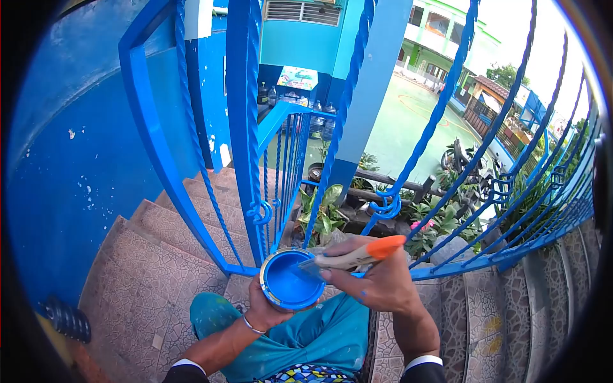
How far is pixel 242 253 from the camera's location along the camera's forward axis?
50.76 inches

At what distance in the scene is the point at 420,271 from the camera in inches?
21.50

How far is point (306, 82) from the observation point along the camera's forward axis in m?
3.317

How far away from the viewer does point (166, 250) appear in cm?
101.4

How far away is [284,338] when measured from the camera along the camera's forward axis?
52.6 cm

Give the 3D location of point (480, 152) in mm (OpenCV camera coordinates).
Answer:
(255, -49, 205)

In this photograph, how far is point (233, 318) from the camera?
371 mm

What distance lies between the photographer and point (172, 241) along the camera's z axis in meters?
1.237

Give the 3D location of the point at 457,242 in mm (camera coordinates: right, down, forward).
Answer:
(724, 278, 721)

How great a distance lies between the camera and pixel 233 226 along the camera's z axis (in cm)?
156.7

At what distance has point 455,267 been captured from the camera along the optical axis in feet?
1.659

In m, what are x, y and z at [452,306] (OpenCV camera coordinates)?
(0.572, 0.484, 0.508)
